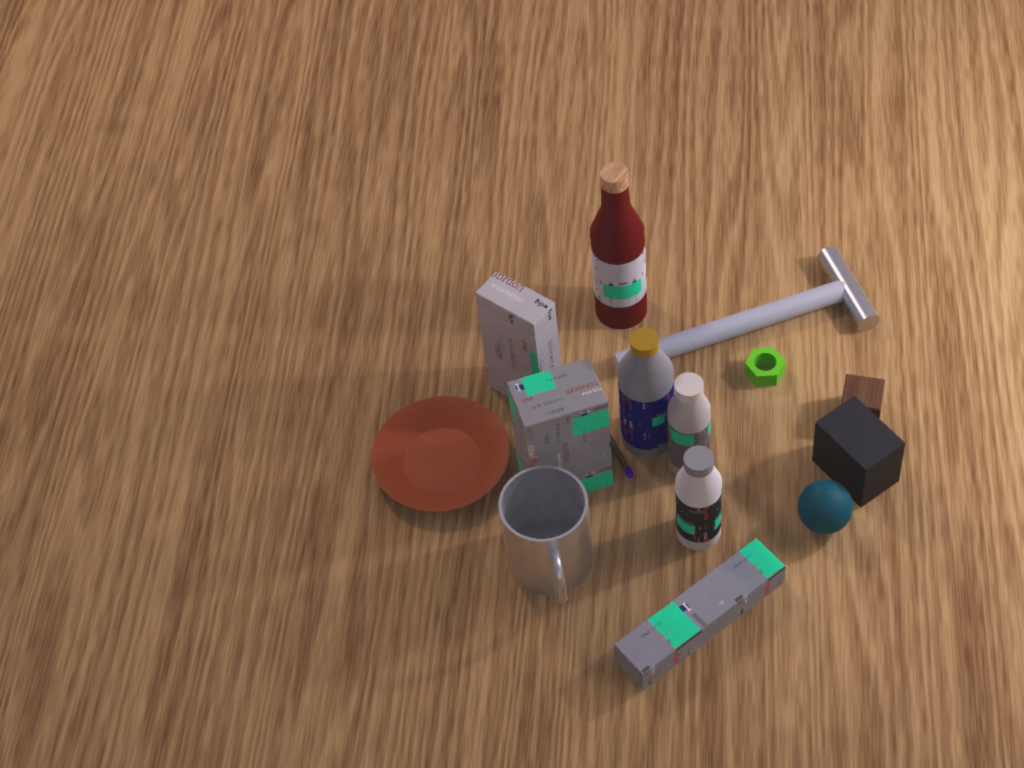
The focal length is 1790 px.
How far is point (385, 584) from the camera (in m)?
1.88
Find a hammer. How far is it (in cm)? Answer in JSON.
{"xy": [780, 310], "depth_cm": 202.6}
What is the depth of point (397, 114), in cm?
229.3
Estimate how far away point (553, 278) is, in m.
2.11
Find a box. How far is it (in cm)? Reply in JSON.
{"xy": [516, 331], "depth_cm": 189.3}
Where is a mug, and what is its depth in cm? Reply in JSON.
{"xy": [544, 516], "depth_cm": 189.8}
